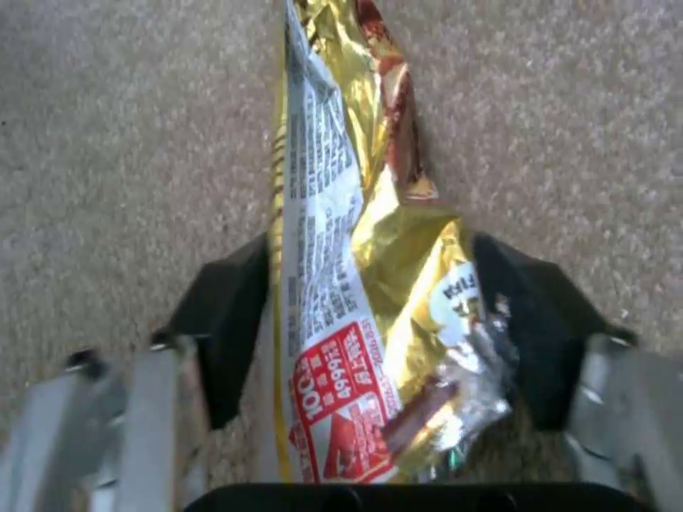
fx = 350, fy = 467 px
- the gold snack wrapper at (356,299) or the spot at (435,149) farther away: the spot at (435,149)
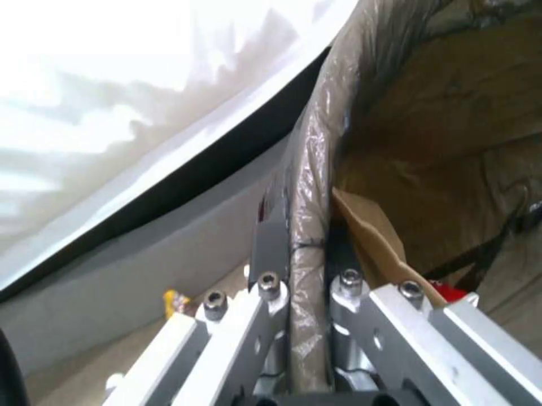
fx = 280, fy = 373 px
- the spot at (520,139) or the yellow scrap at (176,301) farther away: the yellow scrap at (176,301)
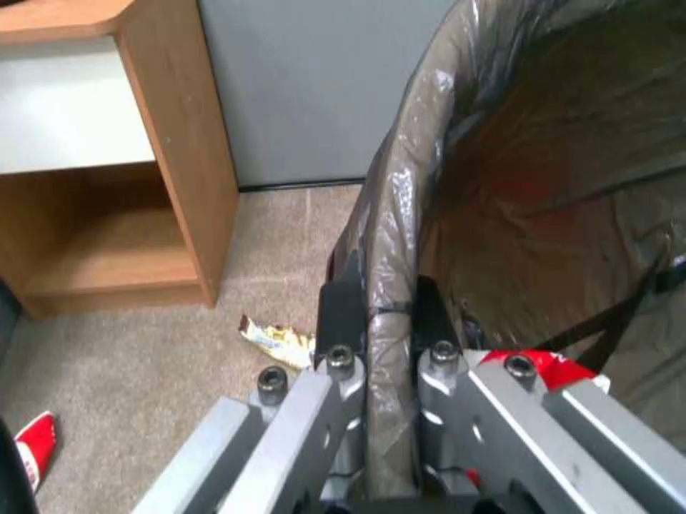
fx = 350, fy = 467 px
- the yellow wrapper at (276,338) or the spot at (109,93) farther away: the yellow wrapper at (276,338)
